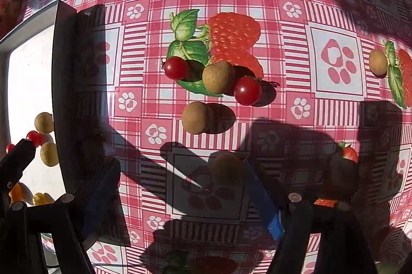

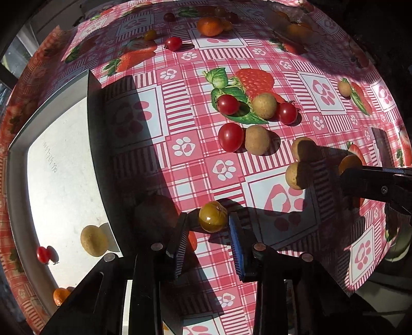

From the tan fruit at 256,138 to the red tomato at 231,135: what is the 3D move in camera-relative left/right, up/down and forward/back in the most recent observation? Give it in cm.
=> left: 2.0 cm / up: 0.3 cm / forward: 0.2 cm
